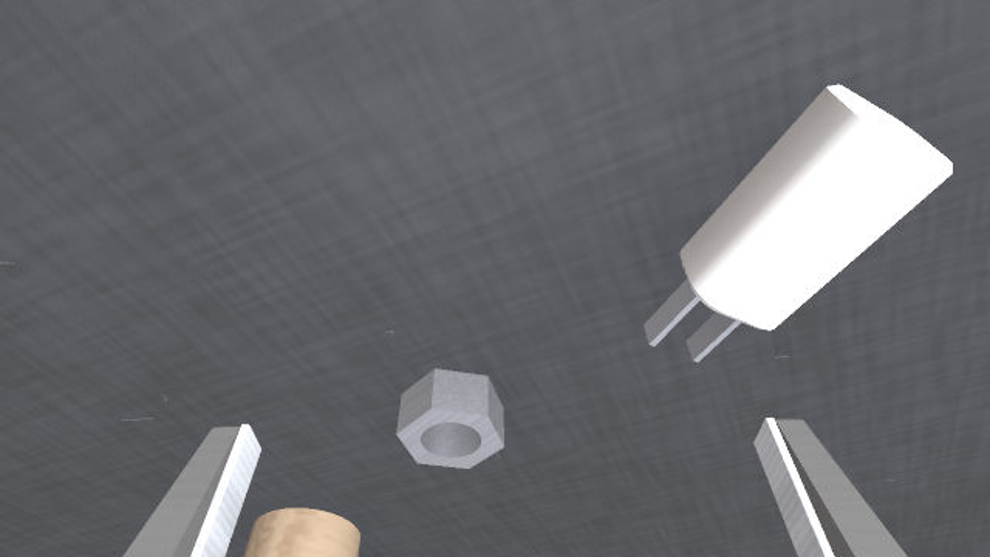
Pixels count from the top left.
How far ahead of the fingertips is the plug at (800,217), measured along the gripper's pointing direction? ~1 centimeter
How far ahead of the fingertips is the nut at (450,404), measured along the gripper's pointing direction? ~2 centimeters
How far ahead of the fingertips is the point at (410,109), measured along the gripper's pointing direction? ~3 centimeters
How far ahead of the fingertips is the point at (933,282), measured along the gripper's pointing direction? ~3 centimeters
How far ahead of the fingertips is the point at (772,520), measured along the gripper's pointing direction? ~3 centimeters
Give the lateral move that would center the gripper on the plug at (800,217). Right 5 centimeters
